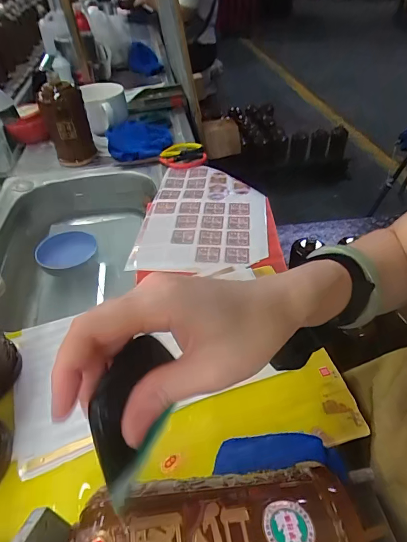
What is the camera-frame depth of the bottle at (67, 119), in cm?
78.5
